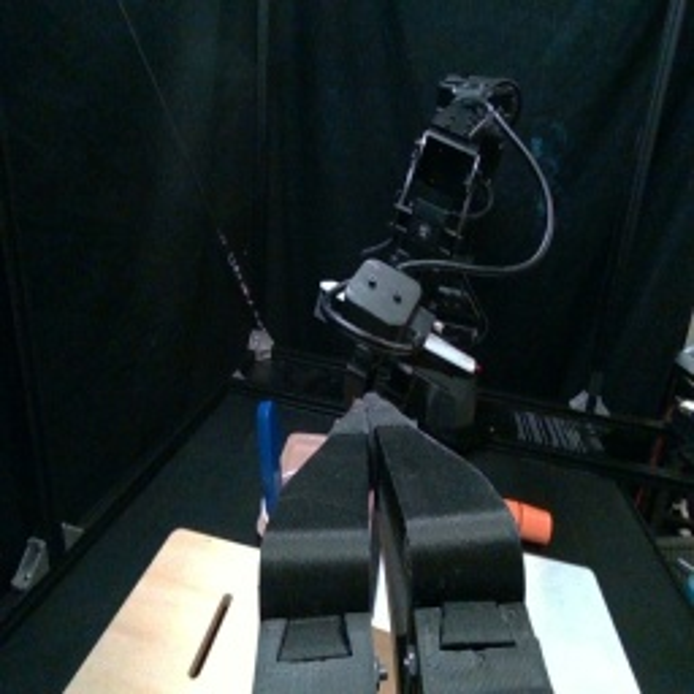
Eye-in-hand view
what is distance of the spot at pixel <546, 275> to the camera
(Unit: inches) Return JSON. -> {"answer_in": 34.9}
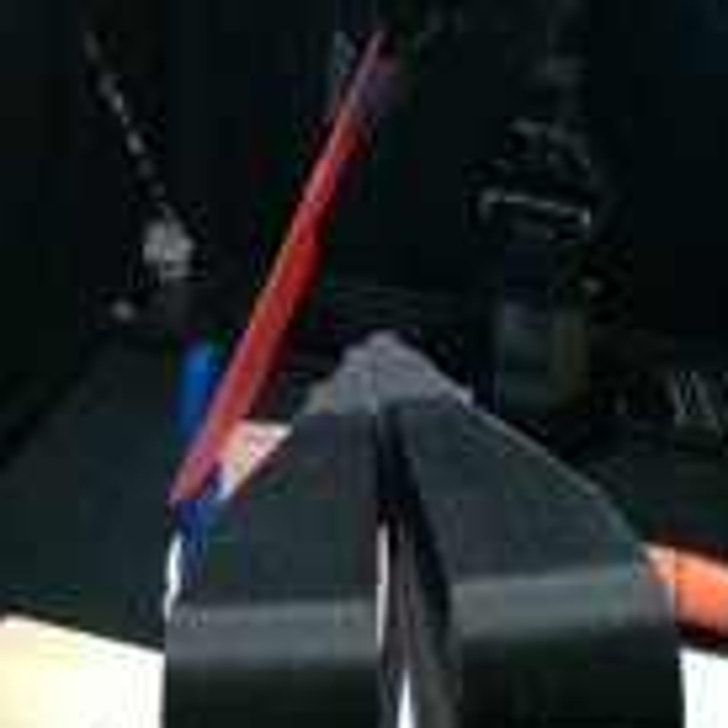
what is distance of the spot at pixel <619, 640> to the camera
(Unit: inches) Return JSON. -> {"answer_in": 2.9}
